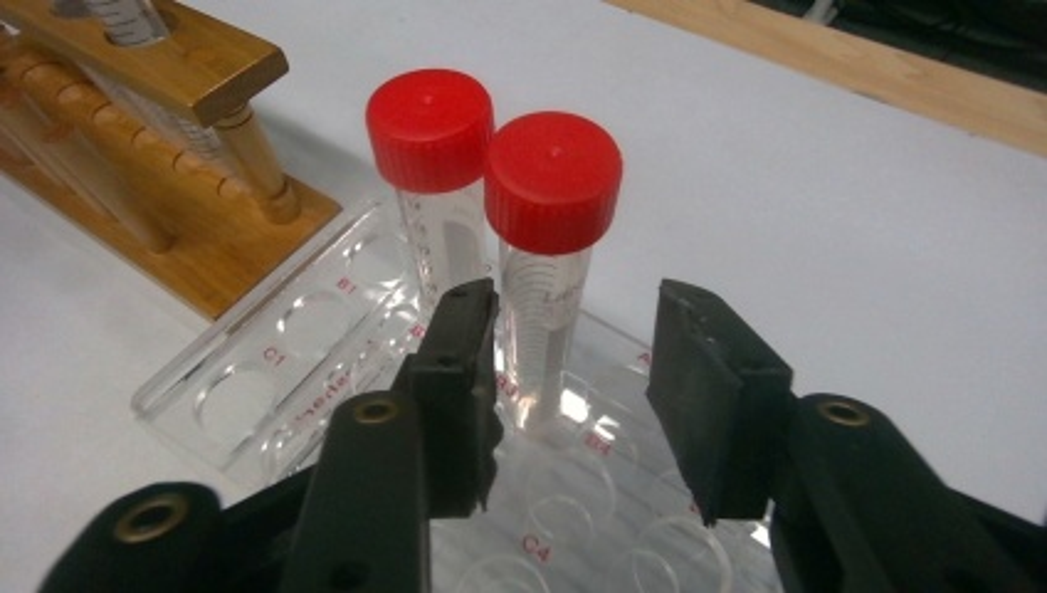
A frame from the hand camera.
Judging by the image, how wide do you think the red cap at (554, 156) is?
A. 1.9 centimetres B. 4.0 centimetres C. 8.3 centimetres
A
